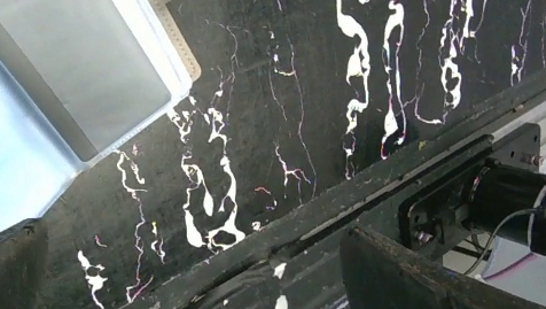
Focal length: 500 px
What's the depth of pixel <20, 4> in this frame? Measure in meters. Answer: 0.191 meters
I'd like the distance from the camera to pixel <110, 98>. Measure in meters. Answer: 0.222 meters
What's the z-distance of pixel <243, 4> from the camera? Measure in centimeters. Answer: 28.2 centimeters
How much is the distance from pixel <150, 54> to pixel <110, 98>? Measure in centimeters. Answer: 2.8 centimeters
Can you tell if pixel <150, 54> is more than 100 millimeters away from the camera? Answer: Yes
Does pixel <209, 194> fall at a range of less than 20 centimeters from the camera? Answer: No
